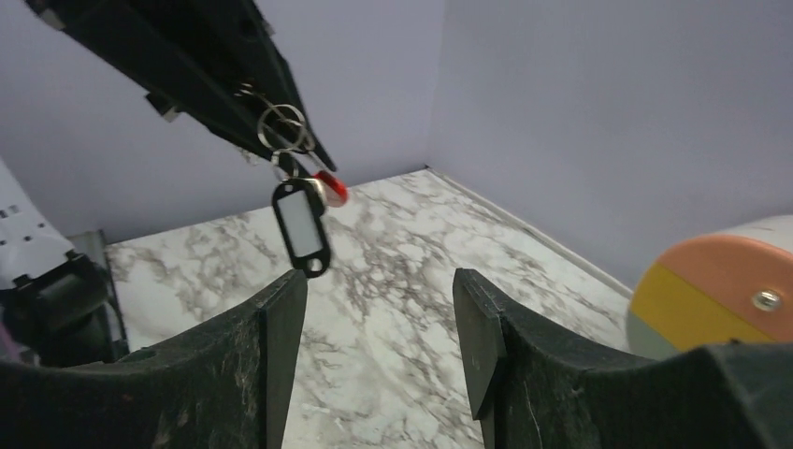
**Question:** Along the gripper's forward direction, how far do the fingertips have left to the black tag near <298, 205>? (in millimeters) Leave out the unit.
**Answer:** 53

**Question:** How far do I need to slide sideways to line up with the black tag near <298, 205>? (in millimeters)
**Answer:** left: 41

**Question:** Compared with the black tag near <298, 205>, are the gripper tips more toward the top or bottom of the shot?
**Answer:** bottom

